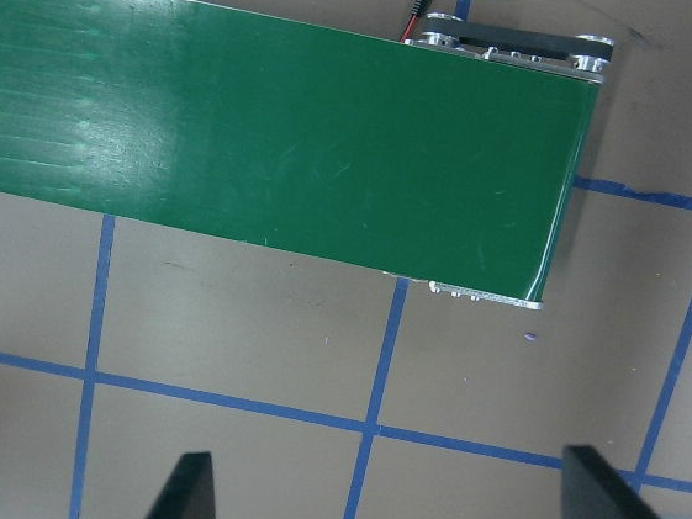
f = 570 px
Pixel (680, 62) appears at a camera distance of 42.9 cm.
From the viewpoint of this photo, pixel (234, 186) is 38.4 cm away.
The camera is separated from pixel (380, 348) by 48.2 cm.
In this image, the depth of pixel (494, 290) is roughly 39.4 cm.
